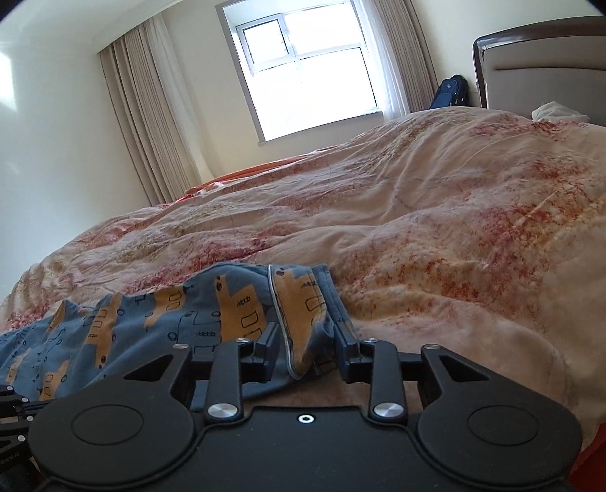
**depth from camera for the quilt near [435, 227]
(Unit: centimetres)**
23.5 cm.

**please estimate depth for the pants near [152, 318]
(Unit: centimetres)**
The camera is 23.4 cm from the pants near [152, 318].

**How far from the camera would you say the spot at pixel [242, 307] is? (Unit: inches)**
Around 8.3 in.

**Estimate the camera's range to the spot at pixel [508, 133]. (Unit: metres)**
Close to 0.236 m.

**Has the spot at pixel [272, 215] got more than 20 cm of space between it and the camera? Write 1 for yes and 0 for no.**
1

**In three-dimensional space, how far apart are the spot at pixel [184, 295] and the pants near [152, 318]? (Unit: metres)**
They're about 0.039 m apart.

